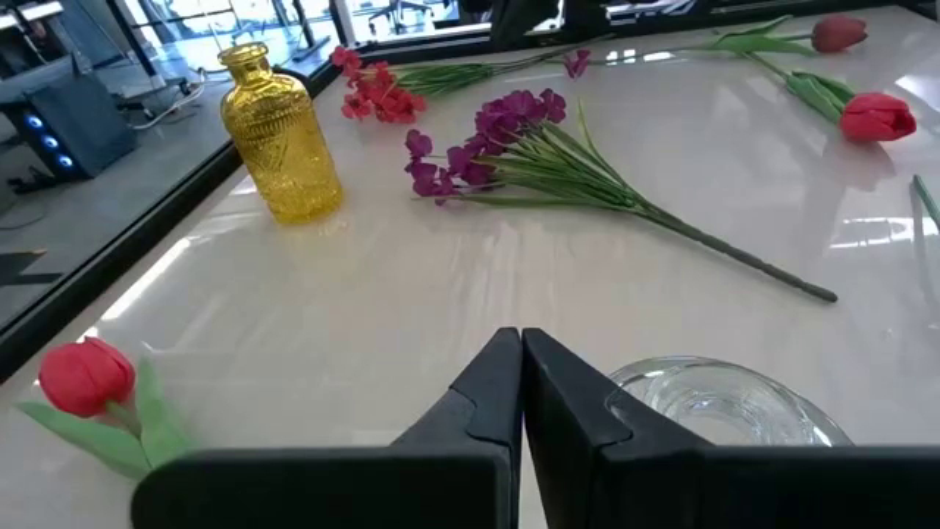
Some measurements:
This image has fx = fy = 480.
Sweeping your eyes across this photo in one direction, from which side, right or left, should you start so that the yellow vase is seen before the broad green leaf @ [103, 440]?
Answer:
right
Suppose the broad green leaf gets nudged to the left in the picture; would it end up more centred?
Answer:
no
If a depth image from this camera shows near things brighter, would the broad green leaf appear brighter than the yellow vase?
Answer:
yes
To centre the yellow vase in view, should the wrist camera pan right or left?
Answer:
left
